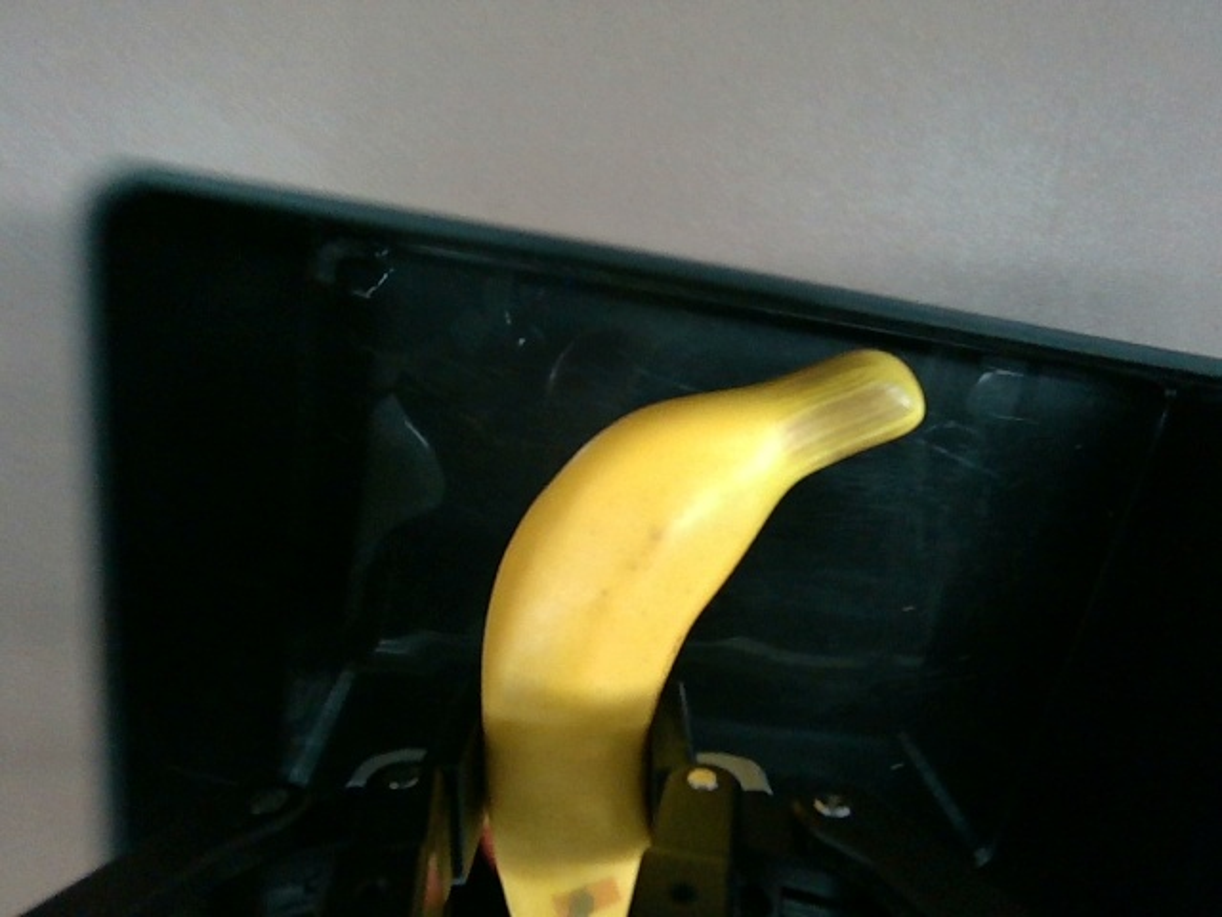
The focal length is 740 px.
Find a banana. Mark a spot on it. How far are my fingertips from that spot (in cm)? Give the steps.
Where the fingertips would meet: at (570, 746), depth ≈ 16.4 cm
Banana: at (631, 595), depth ≈ 13.0 cm
Forward = object depth - fingertip depth = 13.0 - 16.4 = -3.4 cm
Right of the fingertips ≈ 1.3 cm
Down from the fingertips ≈ -4.0 cm
Straight-line distance = √(forward² + right² + down²) = √((-3.4)² + 1.3² + (-4.0)²) = 5.4 cm
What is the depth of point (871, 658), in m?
0.289
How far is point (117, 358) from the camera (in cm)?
15.2
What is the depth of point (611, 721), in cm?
13.4
